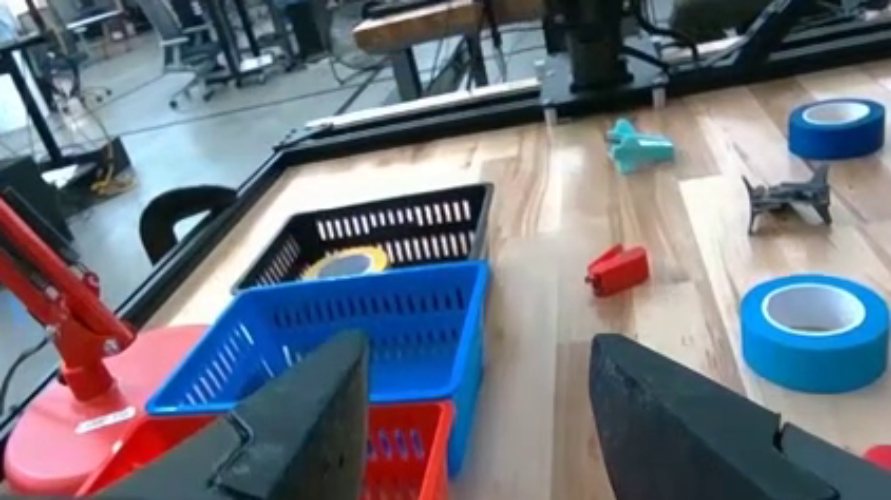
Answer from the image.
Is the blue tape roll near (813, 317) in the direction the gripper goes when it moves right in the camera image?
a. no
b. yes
b

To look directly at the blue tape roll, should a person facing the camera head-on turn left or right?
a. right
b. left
b

